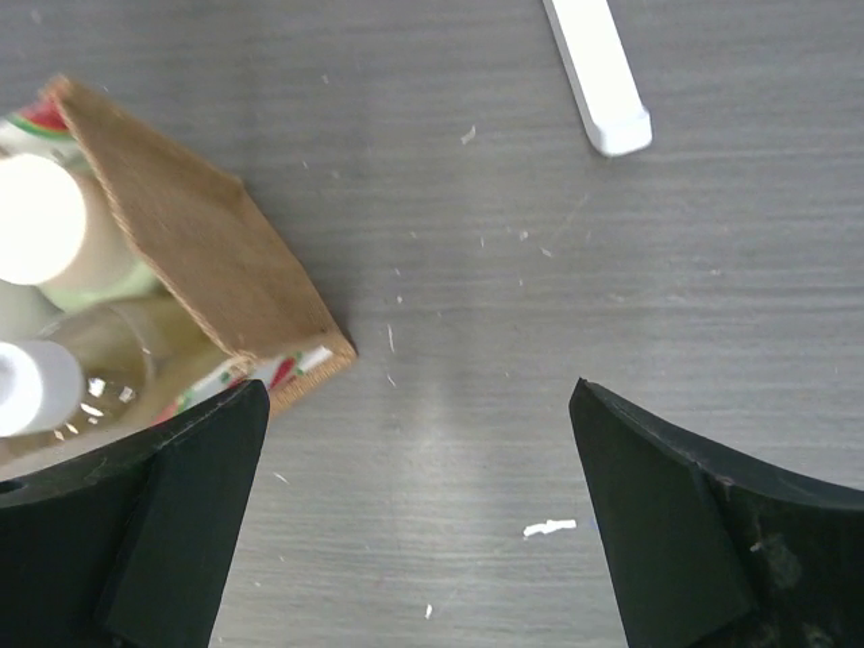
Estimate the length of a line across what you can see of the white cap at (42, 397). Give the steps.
Physical span: about 2.9 cm
Endpoints: (42, 340), (42, 429)
Apparent span = 429 - 340 = 89 px
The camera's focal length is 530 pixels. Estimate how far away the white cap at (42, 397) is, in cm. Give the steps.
Distance from the camera = focal length * physical span / apparent span = 530 * 2.9 / 89 = 17.3 cm
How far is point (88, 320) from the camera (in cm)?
19.6
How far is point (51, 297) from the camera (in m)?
0.21
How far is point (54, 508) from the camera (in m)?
0.07
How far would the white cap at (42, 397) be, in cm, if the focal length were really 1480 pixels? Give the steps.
Distance from the camera = focal length * physical span / apparent span = 1480 * 2.9 / 89 = 48.2 cm
